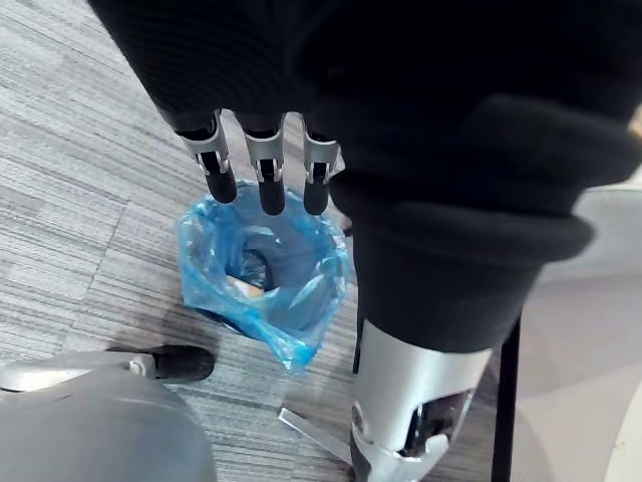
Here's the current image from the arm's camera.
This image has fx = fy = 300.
> Quick one: depth of pixel (426, 392), in centimeters? Digits only.
6.3
> Which is nearer in depth, pixel (125, 179) or pixel (380, 446)?
pixel (380, 446)
> How much distance lies between pixel (125, 179) and pixel (376, 352), point to point, in centimeters? Digits only.
63.0
> pixel (376, 352) or pixel (123, 286) nearer to camera
pixel (376, 352)
> I'm trying to tell which is farther from the camera, pixel (34, 252) or pixel (220, 200).
pixel (34, 252)
